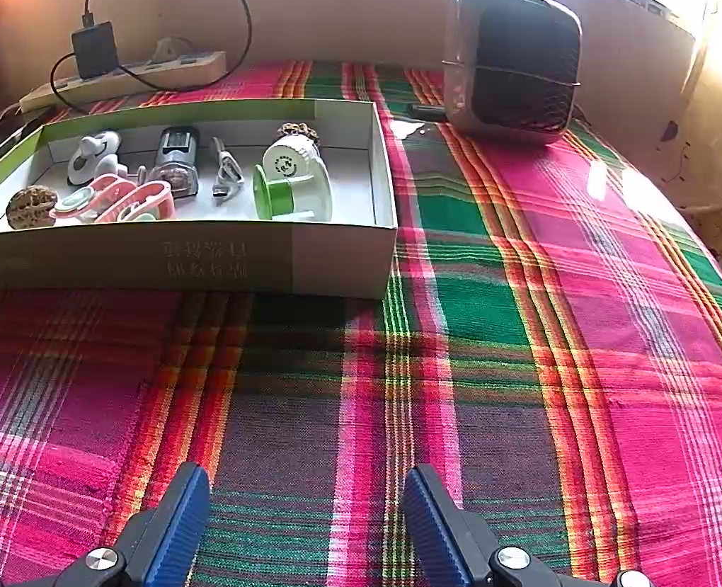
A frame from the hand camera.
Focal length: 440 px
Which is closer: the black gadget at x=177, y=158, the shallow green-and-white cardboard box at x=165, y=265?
The shallow green-and-white cardboard box.
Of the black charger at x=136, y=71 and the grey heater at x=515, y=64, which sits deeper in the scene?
The black charger.
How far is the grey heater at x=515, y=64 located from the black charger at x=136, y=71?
38.4 cm.
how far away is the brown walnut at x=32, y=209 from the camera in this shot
18.2 cm.
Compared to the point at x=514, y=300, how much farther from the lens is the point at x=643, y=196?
13.3 cm.
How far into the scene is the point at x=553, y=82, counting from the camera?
29.7 cm.
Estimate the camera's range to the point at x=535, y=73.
29.3 cm.
